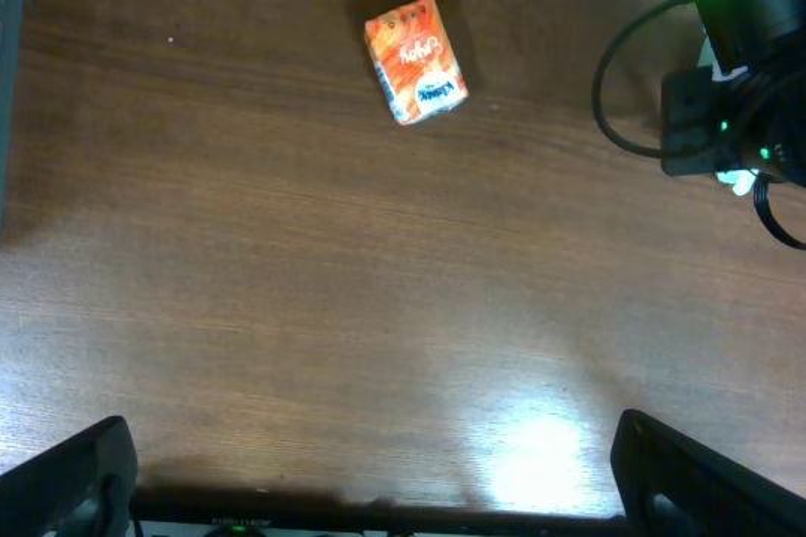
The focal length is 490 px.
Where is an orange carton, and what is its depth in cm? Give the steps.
Position in the image: (408, 42)
Endpoints: (377, 75), (452, 48)
Span in pixels = sqrt((452 - 377)^2 + (75 - 48)^2) = 80 px
True span: about 5.6 cm
Depth = focal length * true span / span in pixels = 490 * 5.6 / 80 = 34.3 cm
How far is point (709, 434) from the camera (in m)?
0.456
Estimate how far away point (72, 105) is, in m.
0.337
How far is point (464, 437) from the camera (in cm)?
41.7
